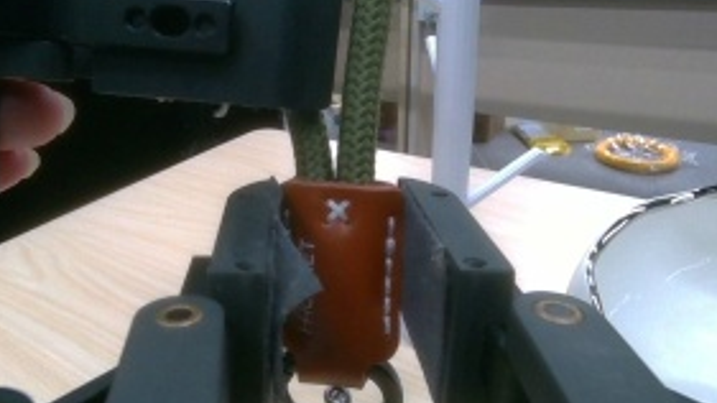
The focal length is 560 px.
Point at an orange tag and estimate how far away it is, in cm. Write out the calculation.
Position in the image: (343, 218)
Opposite edges: (343, 184), (343, 386)
Size in the image = 386 - 184 = 202 px
Real size ≈ 3.2 cm
Depth = focal length · real size / size in the image = 560 · 3.2 / 202 = 8.9 cm
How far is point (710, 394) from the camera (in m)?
0.233
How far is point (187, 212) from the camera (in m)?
0.499
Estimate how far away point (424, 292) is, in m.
0.083
